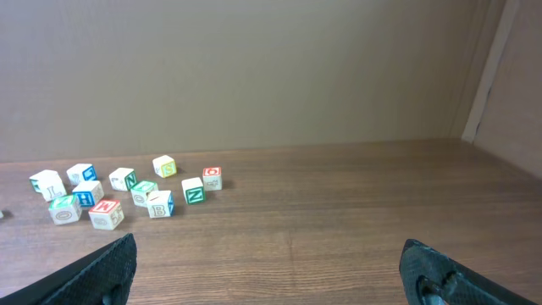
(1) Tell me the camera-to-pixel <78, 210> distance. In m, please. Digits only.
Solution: 0.412
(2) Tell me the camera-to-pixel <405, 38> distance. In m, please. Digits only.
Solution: 0.564
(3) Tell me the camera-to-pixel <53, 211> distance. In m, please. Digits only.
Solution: 0.394
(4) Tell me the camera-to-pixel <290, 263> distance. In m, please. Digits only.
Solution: 0.329
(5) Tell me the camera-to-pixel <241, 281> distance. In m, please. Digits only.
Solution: 0.308
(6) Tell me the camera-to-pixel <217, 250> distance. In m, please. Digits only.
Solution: 0.351
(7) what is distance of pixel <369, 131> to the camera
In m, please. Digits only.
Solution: 0.648
